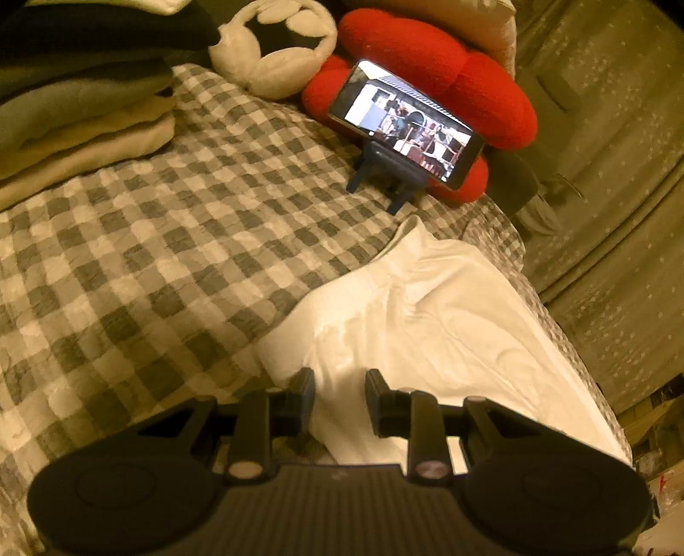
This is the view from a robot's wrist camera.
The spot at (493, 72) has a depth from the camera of 30.4 centimetres.
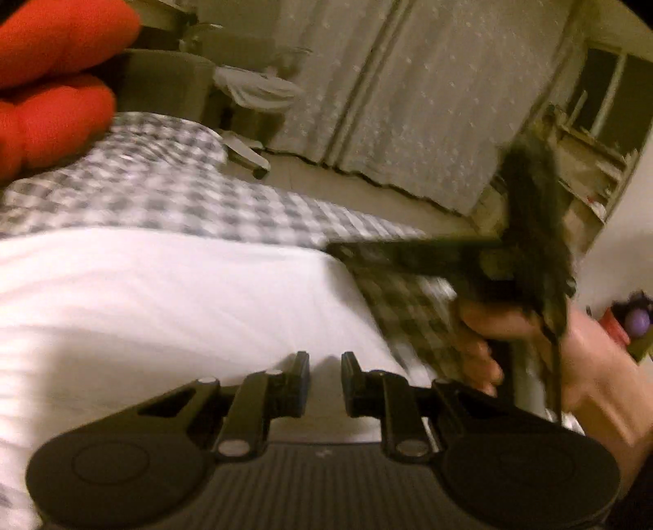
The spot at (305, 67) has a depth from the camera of 134.2 centimetres.
